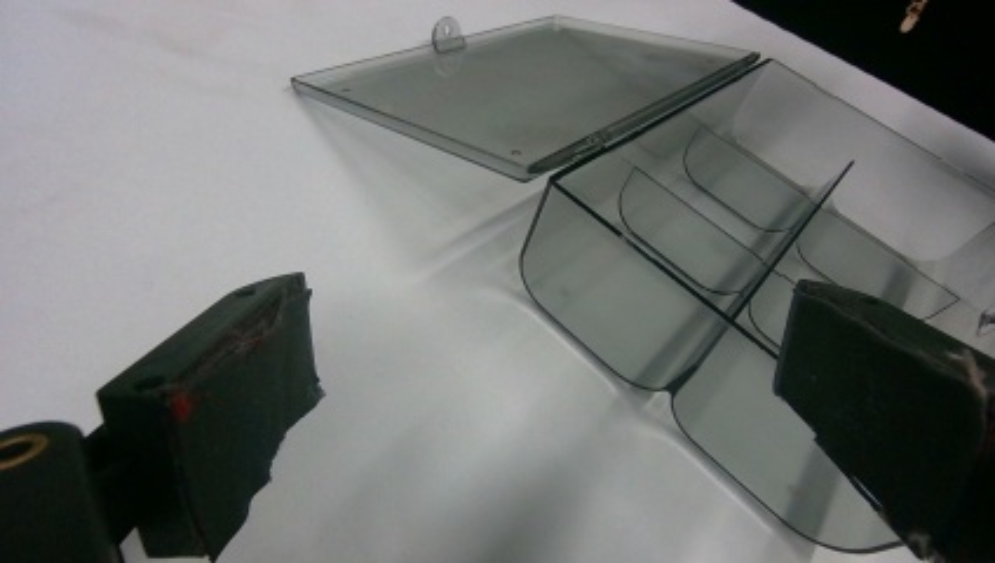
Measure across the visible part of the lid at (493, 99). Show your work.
True size ≈ 14.6 cm
Opposite edges: (330, 103), (700, 94)
Size in pixels = √((700 - 330)² + (103 - 94)²) = 370 px
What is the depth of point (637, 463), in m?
0.141
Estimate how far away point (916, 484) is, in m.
0.065
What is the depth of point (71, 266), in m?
0.136
